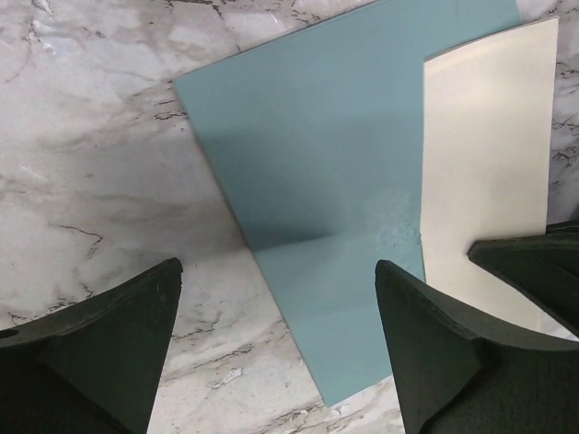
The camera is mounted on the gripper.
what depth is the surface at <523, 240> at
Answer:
182 millimetres
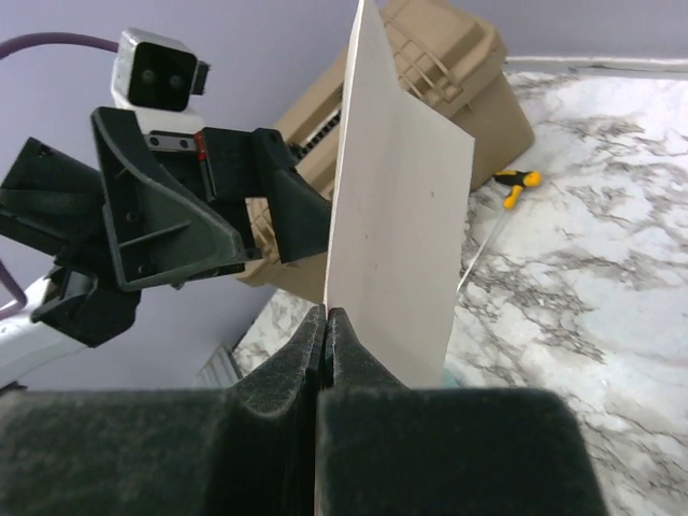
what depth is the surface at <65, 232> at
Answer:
292 millimetres
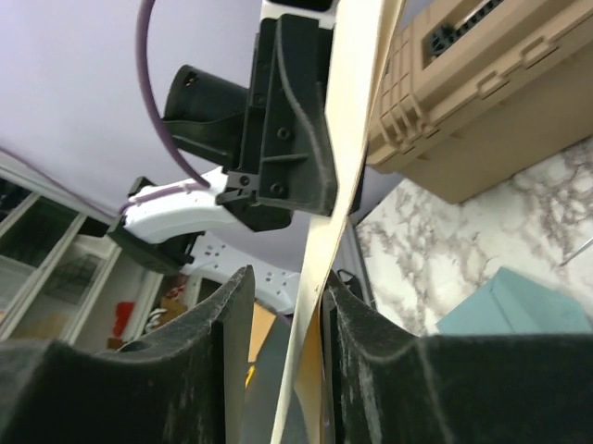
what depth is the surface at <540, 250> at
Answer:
453 millimetres
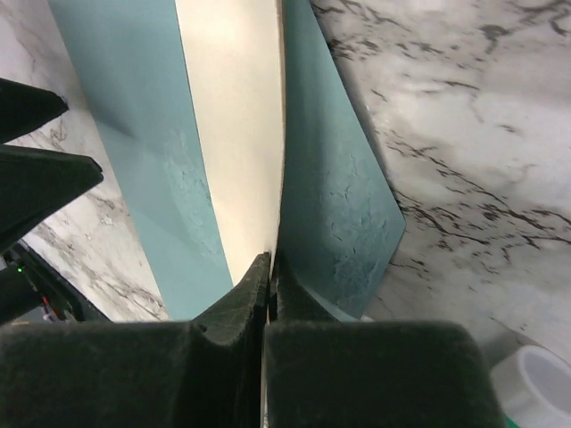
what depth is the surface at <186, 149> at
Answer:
157 millimetres
